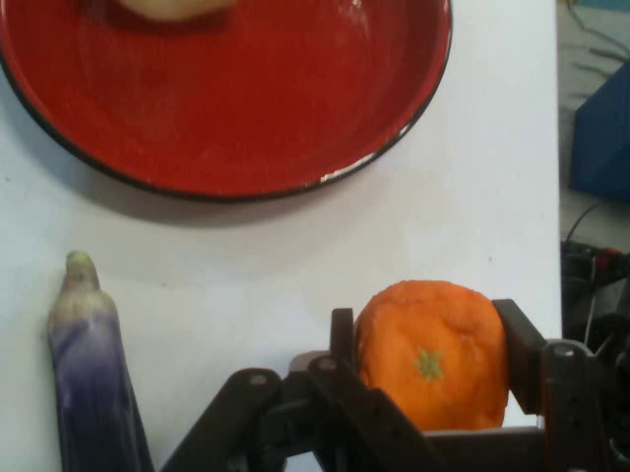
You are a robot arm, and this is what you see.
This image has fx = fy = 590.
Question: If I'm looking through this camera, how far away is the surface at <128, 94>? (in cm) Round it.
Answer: Roughly 33 cm.

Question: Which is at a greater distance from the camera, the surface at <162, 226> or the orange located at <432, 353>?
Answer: The surface at <162, 226> is more distant.

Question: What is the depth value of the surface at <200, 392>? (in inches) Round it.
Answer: 11 in.

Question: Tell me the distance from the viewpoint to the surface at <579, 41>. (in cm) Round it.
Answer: The depth is 113 cm.

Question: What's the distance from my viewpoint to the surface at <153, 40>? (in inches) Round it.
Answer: It's 13 in away.

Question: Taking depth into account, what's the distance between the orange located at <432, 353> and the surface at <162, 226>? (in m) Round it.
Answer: ~0.19 m

